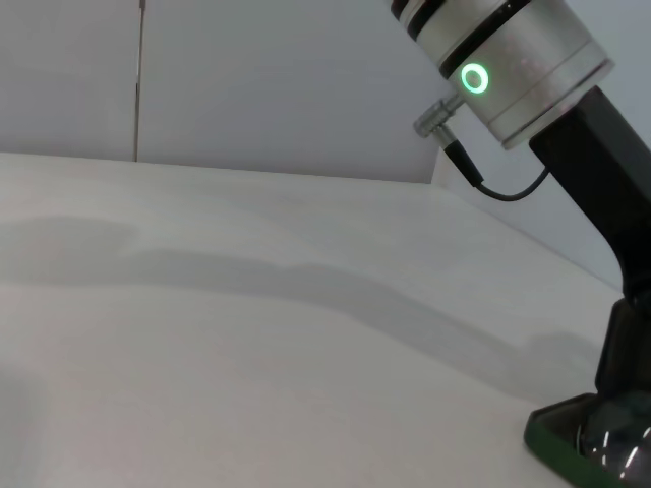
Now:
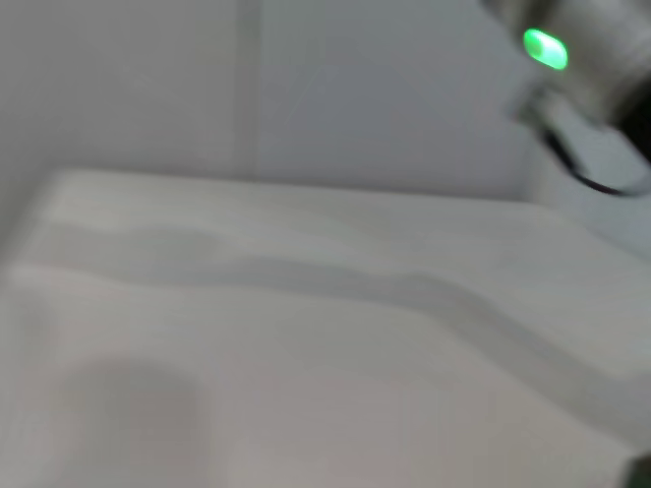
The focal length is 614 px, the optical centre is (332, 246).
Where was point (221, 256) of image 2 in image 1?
[75, 241]
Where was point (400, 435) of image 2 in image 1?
[258, 430]
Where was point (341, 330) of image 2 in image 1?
[205, 319]
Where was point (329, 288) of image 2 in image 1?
[196, 272]
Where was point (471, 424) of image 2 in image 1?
[335, 412]
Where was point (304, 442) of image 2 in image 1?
[149, 447]
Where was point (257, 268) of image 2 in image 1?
[117, 253]
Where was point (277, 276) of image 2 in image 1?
[139, 261]
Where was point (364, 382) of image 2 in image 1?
[225, 375]
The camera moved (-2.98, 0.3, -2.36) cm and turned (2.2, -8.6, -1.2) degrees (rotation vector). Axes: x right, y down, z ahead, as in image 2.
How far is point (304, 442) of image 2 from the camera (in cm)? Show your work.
Same point in image 1: (149, 447)
Lens distortion: small
With the camera's turn undone = (149, 447) rotated by (-2.2, 8.6, 1.2) degrees = (240, 463)
Disparity in x = 240 - 304 = -64 px
Pixels from centre = 240 - 332 = -92 px
Depth = (focal length * move right - pixels from centre * move ahead) / disparity = (614 * (-2.98) - (-92) * (-2.36)) / (-64) = (-1829.72 - 217.12) / (-64) = -2046.84 / (-64) = 32.0 cm
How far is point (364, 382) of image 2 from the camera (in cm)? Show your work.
Same point in image 1: (225, 375)
Lens distortion: small
With the camera's turn undone = (225, 375) rotated by (-2.2, 8.6, 1.2) degrees = (315, 396)
Disparity in x = 315 - 364 = -49 px
Pixels from centre = 315 - 332 = -17 px
Depth = (focal length * move right - pixels from centre * move ahead) / disparity = (614 * (-2.98) - (-17) * (-2.36)) / (-49) = (-1829.72 - 40.12) / (-49) = -1869.84 / (-49) = 38.2 cm
